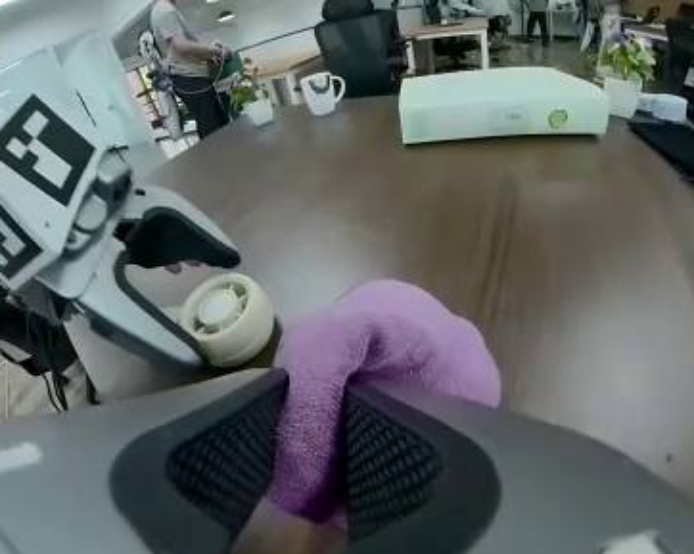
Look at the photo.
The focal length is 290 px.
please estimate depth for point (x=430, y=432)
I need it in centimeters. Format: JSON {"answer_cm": 7.4}
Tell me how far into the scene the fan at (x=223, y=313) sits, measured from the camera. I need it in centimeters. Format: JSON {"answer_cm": 20.6}
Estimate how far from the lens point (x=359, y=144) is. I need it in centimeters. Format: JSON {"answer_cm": 46.6}
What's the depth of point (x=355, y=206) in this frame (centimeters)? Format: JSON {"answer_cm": 34.0}
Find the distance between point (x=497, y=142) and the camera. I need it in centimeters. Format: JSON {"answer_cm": 38.0}
